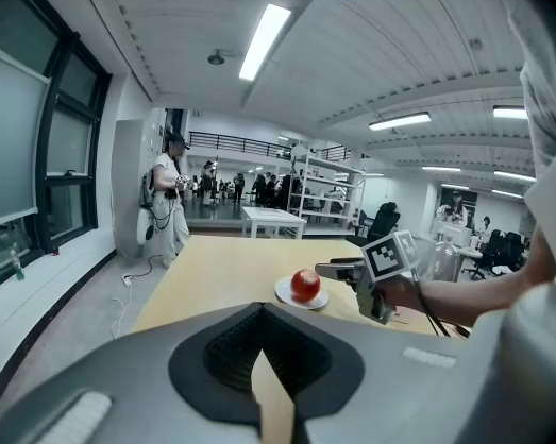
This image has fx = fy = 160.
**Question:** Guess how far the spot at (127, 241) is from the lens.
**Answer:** 61.9in

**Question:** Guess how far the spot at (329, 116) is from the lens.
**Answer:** 123.9in

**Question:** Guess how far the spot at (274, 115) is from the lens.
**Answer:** 124.8in

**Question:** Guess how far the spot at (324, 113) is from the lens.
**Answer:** 119.6in

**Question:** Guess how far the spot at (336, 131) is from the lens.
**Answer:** 151.8in

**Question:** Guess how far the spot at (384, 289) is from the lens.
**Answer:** 10.2in

